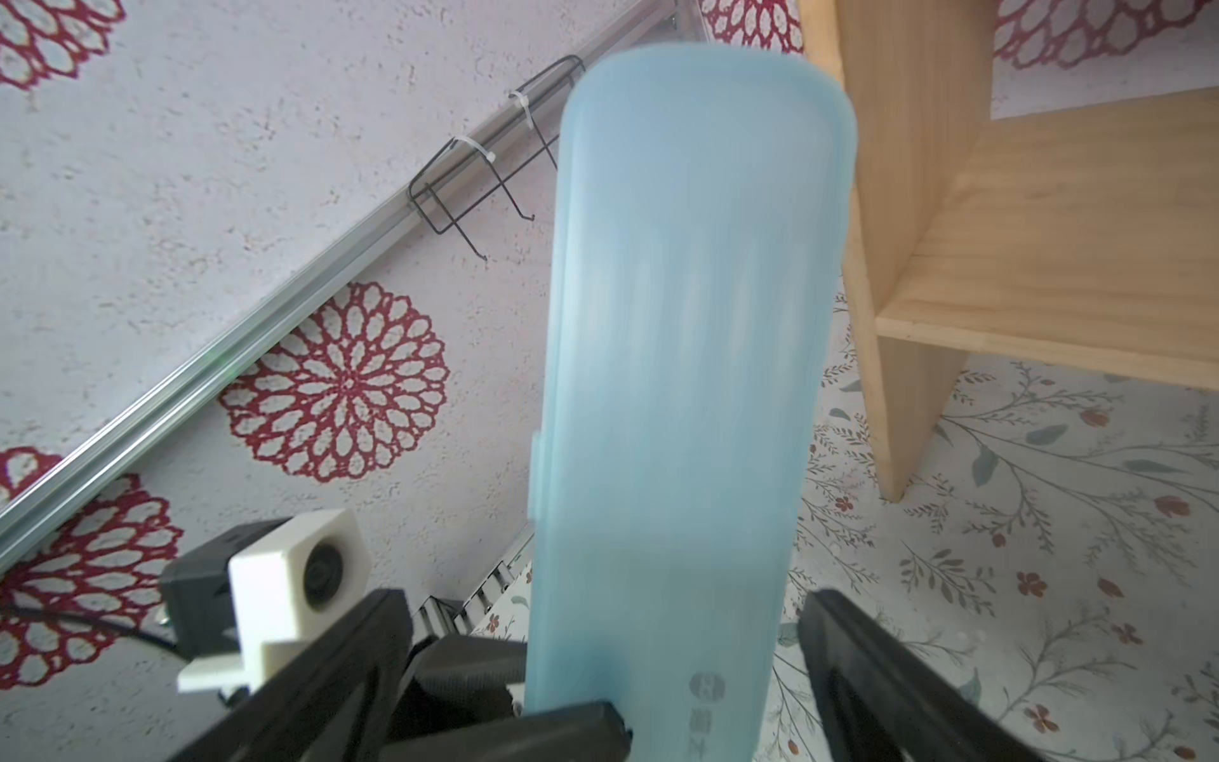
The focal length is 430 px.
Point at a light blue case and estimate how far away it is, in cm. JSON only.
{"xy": [708, 136], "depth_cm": 10.7}
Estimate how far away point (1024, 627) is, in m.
0.295
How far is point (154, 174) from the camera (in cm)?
33.5
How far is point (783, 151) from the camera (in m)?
0.107
